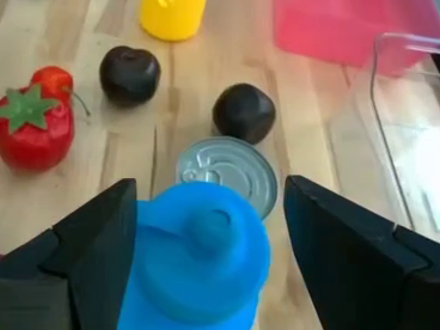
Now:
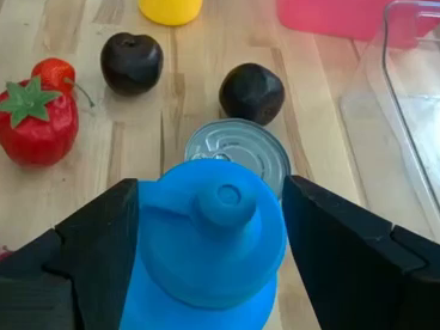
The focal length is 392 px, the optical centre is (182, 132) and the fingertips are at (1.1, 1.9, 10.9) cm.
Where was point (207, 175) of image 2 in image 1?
[197, 199]
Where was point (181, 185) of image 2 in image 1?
[173, 207]
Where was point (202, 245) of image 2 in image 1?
[192, 263]
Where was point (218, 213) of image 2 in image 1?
[207, 235]
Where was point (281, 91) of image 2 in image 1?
[272, 112]
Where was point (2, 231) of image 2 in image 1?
out of view
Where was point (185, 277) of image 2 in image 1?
[175, 294]
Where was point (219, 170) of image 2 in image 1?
[209, 194]
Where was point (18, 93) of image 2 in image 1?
[17, 100]
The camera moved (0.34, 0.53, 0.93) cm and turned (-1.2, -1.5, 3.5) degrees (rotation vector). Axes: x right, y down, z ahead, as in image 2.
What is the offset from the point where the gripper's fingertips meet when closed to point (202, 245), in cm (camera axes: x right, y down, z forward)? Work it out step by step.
Match in image 1: (192, 263)
Lens distortion: small
Without the rotation = (192, 263) rotated by (1.2, 1.5, -3.5) degrees = (210, 253)
Disparity in x = 210 − 202 = 8 px, too small to triangulate
Depth by eye ≈ 11.3 cm
Right of the camera = (x − centre x) × depth / focal length = (202 − 182) × 11.3 / 392 = 0.6 cm
Down from the camera = (y − centre y) × depth / focal length = (245 − 132) × 11.3 / 392 = 3.3 cm
Offset = (right, down, depth) − fingertips = (0.6, 3.3, 11.3) − (1.1, 1.9, 10.9) = (-0.5, 1.4, 0.4) cm
Would closing now pinch that exact spot? maybe
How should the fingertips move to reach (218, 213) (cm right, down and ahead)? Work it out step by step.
Match in image 1: (207, 235)
Lens distortion: small
Without the rotation = (207, 235) rotated by (1.2, 1.5, -3.5) degrees = (223, 224)
Disparity in y = 224 − 213 = 11 px
Pixels from centre = 224 − 132 = 92 px
Depth = (focal length × move down − pixels from centre × move ahead) / disparity = (392 × 0.53 − 92 × 0.93) / 11 = (207.76 − 85.56) / 11 = 122.2 / 11 = 11.1 cm
Right of the camera = (x − centre x) × depth / focal length = (218 − 182) × 11.1 / 392 = 1.0 cm
Down from the camera = (y − centre y) × depth / focal length = (213 − 132) × 11.1 / 392 = 2.3 cm
Offset = (right, down, depth) − fingertips = (1.0, 2.3, 11.1) − (1.1, 1.9, 10.9) = (-0.1, 0.4, 0.2) cm
Would closing now pinch that exact spot? yes
